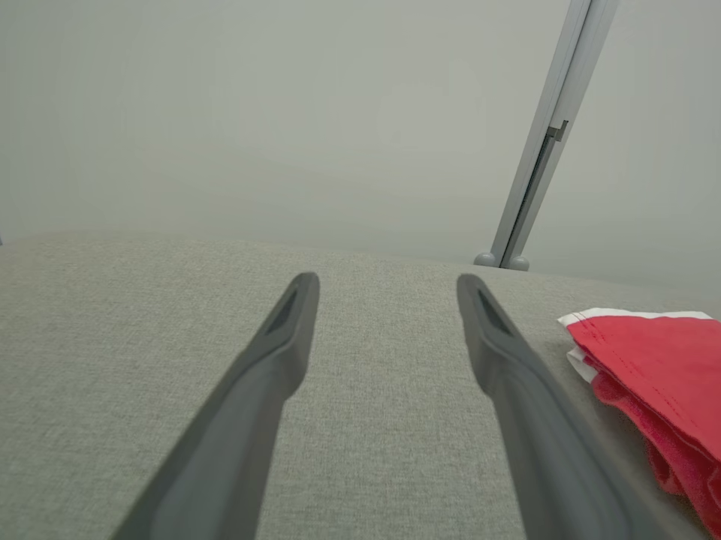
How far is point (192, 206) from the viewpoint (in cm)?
70.3

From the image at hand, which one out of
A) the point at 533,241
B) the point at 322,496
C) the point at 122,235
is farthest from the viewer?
the point at 533,241

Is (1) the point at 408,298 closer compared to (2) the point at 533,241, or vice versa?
(1) the point at 408,298

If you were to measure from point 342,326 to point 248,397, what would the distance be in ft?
0.713

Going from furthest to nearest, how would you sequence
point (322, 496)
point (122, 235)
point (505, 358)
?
point (122, 235) > point (322, 496) > point (505, 358)

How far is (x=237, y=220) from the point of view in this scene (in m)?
0.709

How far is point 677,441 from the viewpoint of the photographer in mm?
180

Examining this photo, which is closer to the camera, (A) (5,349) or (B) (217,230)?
(A) (5,349)

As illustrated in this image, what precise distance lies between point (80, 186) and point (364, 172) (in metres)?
0.525

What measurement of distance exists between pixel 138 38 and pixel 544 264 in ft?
2.631

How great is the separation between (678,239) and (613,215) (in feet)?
0.505

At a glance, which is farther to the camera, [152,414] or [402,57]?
[402,57]

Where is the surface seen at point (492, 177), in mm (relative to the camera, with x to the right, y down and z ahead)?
(232, -164, 619)

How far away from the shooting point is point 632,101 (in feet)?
1.753

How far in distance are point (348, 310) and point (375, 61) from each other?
0.428m

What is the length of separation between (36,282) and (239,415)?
34.8 cm

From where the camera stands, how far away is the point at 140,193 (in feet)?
2.294

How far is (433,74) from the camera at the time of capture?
54.6 centimetres

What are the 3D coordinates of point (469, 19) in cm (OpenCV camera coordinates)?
(15.9, -37.0, 50.4)

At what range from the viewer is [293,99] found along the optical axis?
0.587 meters

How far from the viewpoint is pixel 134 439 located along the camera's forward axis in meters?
0.200

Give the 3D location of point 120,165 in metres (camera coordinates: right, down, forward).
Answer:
(-0.422, -0.186, 0.674)

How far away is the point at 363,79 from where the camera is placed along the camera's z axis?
1.842ft
